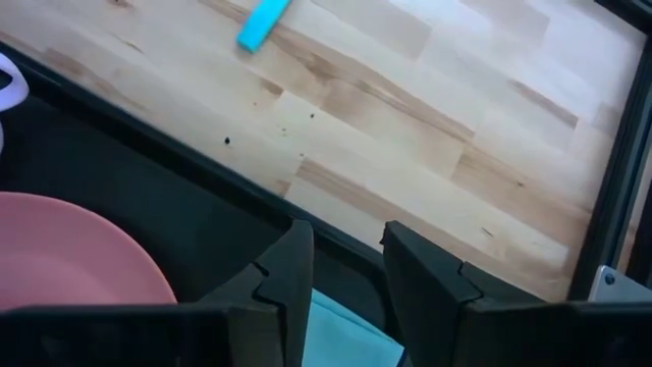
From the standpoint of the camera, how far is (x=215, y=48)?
0.283 metres

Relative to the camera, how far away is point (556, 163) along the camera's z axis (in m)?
0.332

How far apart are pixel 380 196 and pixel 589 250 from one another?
0.215m

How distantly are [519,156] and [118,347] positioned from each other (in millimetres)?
363

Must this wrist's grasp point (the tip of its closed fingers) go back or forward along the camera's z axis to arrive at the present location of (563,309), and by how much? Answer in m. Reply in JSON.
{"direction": "back", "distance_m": 0.069}

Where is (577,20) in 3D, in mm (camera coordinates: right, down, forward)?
(277, -177, 360)

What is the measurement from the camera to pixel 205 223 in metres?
0.261

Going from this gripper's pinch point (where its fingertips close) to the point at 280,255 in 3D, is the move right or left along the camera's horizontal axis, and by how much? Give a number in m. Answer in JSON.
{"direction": "left", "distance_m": 0.021}

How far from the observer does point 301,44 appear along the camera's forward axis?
0.976ft

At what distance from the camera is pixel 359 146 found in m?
0.295

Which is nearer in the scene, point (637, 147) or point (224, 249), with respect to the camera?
point (224, 249)

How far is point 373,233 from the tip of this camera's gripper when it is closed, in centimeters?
18.3

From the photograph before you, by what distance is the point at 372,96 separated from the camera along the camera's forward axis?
0.304 m

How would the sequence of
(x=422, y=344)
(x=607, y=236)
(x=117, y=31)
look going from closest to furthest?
(x=422, y=344) < (x=117, y=31) < (x=607, y=236)

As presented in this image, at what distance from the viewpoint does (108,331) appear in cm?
3.3

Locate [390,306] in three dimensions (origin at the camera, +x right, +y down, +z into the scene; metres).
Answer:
(0.055, 0.103, 0.275)

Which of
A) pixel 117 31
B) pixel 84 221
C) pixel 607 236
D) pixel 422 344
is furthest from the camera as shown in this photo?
pixel 607 236

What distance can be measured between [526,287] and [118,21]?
429 mm

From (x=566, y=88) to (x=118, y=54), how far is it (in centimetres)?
43.1

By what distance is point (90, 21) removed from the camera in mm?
267

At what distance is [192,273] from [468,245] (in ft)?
0.783

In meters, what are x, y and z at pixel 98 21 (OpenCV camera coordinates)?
(-0.185, -0.131, 0.268)

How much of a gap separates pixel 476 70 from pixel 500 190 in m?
0.120

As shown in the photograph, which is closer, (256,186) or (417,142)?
(256,186)

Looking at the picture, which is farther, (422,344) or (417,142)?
(417,142)

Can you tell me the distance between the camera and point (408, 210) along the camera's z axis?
29.6cm

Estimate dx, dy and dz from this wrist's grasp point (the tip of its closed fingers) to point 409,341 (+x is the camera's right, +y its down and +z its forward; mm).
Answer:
(12, 23, -23)
